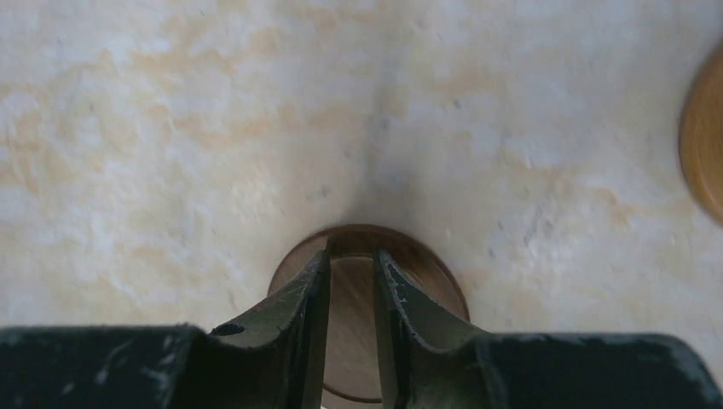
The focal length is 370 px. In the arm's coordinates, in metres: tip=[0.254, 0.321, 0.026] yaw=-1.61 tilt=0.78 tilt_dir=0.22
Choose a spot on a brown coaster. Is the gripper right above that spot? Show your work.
Brown coaster: pixel (352, 391)
Spot straight below the gripper: (355, 254)
Gap right in the picture ≈ -0.001 m
Gap up in the picture ≈ -0.063 m
Picture right, in the arm's axes = (cos(yaw), sin(yaw)) = (cos(-1.61), sin(-1.61)) = (-0.039, -0.999)
Picture up, in the arm's axes = (-sin(yaw), cos(yaw)) = (0.999, -0.039)
Move = gap right * picture right + gap up * picture up = -0.001 * (-0.039, -0.999) + (-0.063) * (0.999, -0.039) = (-0.063, 0.003) m
Goal = tip + move = (0.254, 0.321) + (-0.063, 0.003) = (0.191, 0.324) m
Length of the move = sqrt((-0.063)^2 + 0.003^2) = 0.063 m
Lined up (within 0.02 m)? 0.063 >= 0.02, so no
